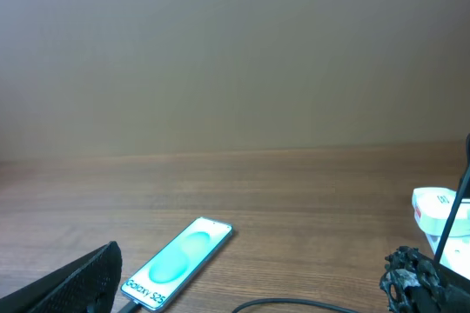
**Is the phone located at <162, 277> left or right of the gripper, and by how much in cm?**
11.2 to the left

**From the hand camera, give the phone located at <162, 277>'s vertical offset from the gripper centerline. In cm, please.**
19.5 down

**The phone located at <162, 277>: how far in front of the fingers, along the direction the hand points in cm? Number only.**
16.7

